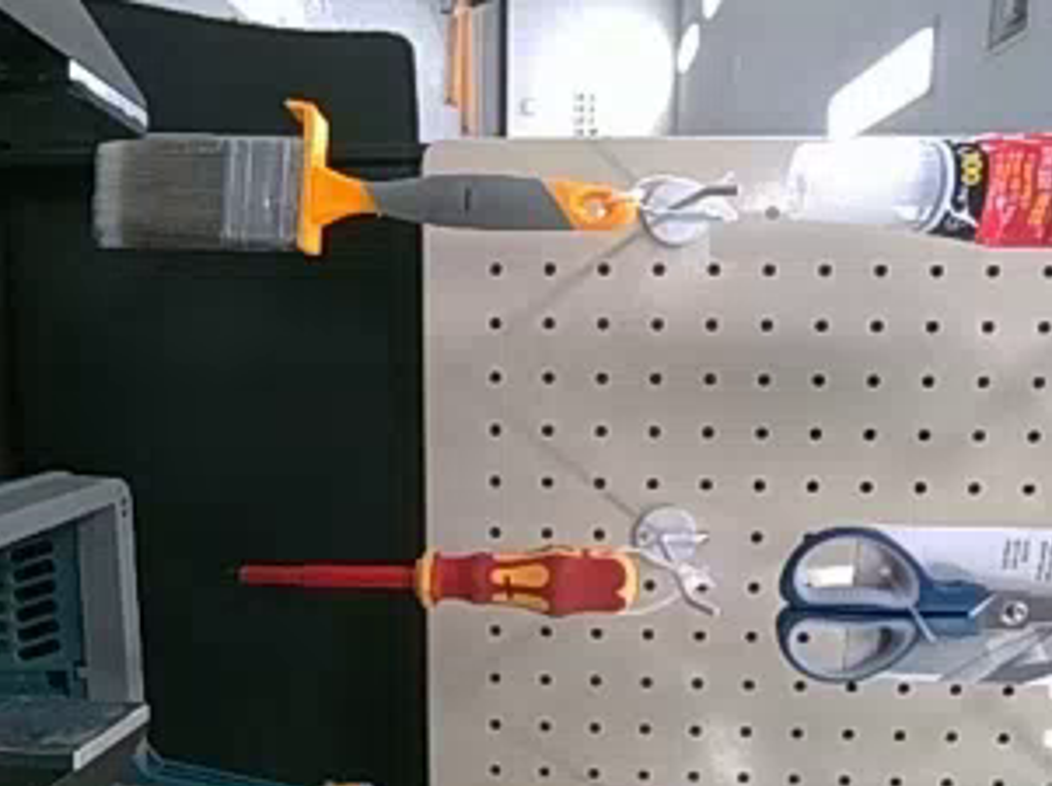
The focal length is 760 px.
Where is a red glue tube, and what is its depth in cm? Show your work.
Location: (1001, 190)
Edge pixels: (1020, 137), (1020, 246)
Span in pixels = 246 - 137 = 109 px
Real span ≈ 4.2 cm
Depth = focal length · real span / span in pixels = 760 · 4.2 / 109 = 29.3 cm
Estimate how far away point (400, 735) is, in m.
0.462
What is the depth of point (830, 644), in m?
0.424
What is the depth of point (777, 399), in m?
0.408
